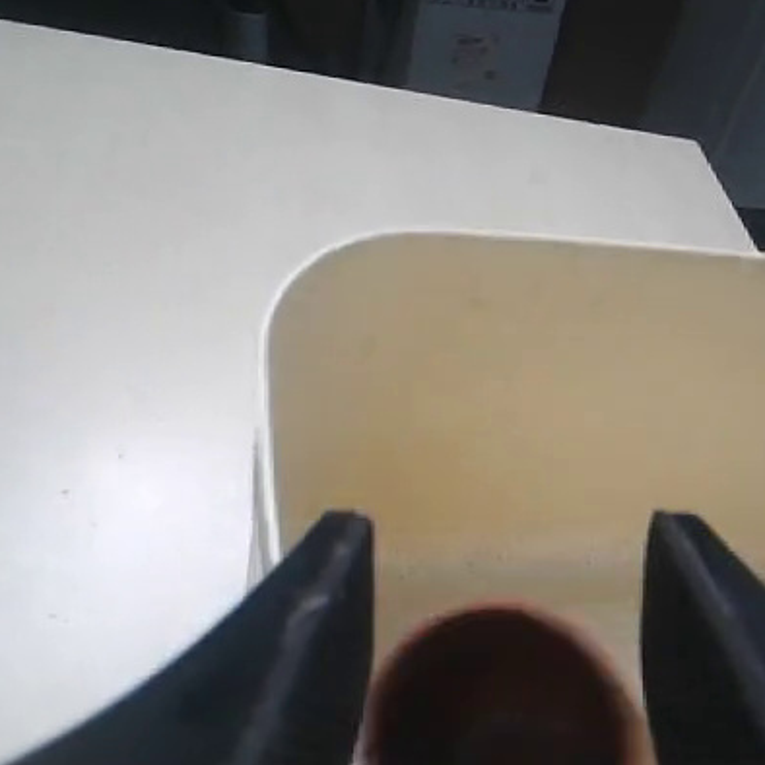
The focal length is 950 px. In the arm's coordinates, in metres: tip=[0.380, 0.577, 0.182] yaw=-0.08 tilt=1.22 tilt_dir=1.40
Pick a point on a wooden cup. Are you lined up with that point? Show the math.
Wooden cup: at (509, 713)
Where the gripper would land if lowered vertically: below the picture
Offset right in the picture: about 0.049 m
Offset up in the picture: about 0.083 m
Picture right, in the arm's axes = (cos(yaw), sin(yaw)) = (cos(-0.08), sin(-0.08)) = (0.997, -0.080)
Picture up, in the arm's axes = (-sin(yaw), cos(yaw)) = (0.080, 0.997)
Move = offset right * picture right + offset up * picture up = 0.049 * (0.997, -0.080) + 0.083 * (0.080, 0.997) = (0.055, 0.079) m
Target = tip + move = (0.380, 0.577) + (0.055, 0.079) = (0.435, 0.656) m
Length of the move = sqrt(0.055^2 + 0.079^2) = 0.096 m
Lined up (within 0.02 m)? 0.096 >= 0.02, so no
